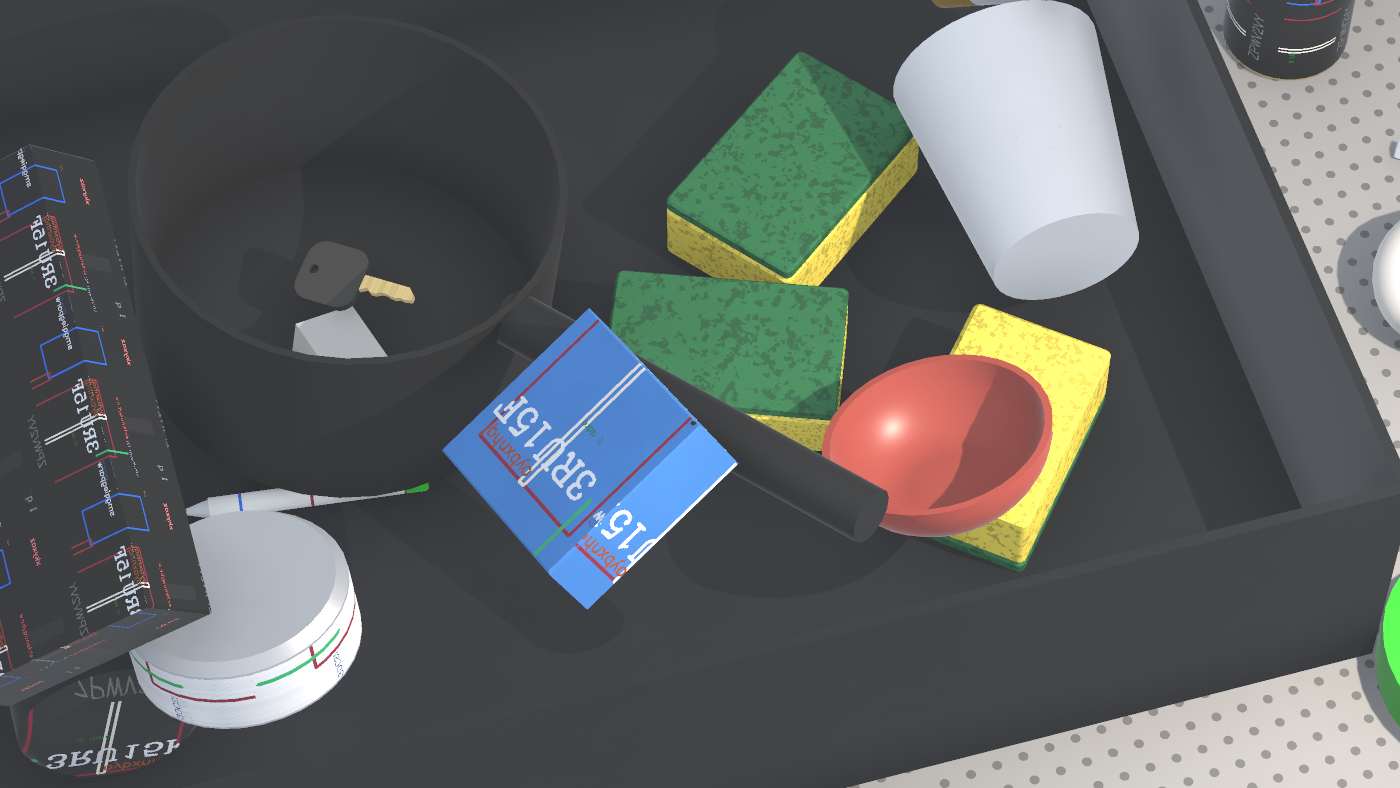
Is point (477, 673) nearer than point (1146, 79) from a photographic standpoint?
Yes

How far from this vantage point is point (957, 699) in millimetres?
1614

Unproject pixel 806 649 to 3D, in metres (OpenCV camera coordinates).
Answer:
(0.038, 0.092, 1.550)

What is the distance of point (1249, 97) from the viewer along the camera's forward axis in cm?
182.7

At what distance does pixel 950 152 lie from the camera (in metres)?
1.711

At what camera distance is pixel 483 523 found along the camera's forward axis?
171.0 cm

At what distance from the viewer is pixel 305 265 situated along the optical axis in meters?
1.732

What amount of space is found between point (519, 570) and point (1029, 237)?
0.783ft

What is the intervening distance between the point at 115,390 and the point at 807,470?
253mm

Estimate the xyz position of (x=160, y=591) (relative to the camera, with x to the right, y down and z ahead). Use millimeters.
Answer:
(-190, 70, 1523)

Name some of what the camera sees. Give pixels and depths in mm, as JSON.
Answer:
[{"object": "bowl", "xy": [945, 441], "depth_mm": 1682}, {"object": "pot", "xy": [425, 220], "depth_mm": 1778}]

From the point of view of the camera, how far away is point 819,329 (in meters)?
1.724

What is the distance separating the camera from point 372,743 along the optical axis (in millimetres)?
1524

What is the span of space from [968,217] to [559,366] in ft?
0.644

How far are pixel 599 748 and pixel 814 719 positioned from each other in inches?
3.31

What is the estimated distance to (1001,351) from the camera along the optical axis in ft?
5.610
